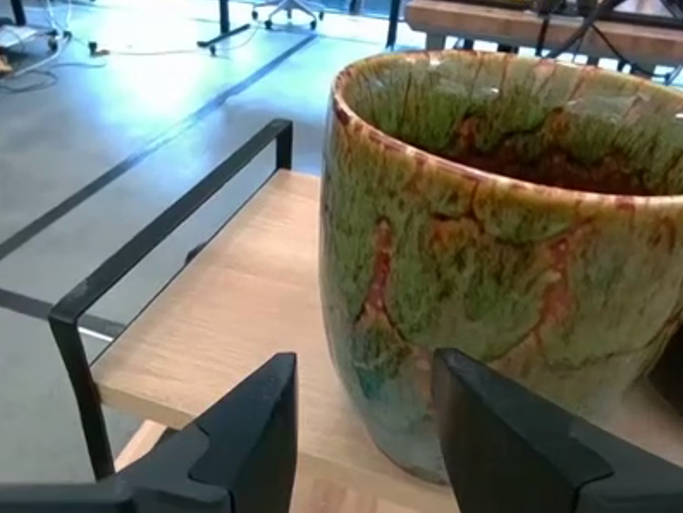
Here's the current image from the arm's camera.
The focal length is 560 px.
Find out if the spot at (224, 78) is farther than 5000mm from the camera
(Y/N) N
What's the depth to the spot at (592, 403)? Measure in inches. 5in
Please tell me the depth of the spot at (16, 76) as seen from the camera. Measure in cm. 319cm
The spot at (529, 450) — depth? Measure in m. 0.07m
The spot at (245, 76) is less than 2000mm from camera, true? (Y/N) N
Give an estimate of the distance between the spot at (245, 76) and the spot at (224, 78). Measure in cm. 13cm
